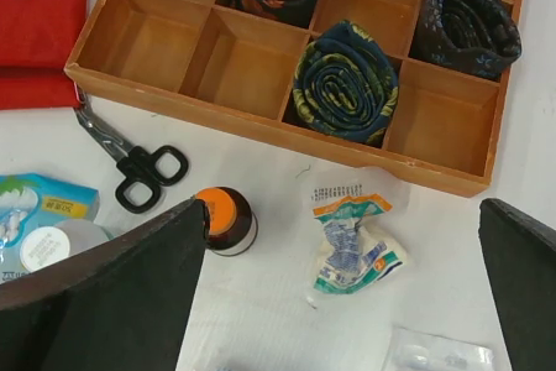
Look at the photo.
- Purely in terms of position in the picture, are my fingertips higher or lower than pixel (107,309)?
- The fingertips are higher in the picture.
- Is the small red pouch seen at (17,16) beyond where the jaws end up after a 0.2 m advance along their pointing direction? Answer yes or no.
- Yes
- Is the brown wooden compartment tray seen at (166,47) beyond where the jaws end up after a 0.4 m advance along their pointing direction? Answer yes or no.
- No
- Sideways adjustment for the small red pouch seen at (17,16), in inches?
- Roughly 10.8 in left.
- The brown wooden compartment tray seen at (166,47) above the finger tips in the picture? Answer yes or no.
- Yes.
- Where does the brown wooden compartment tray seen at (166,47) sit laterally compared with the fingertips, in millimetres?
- 160 mm left or so.
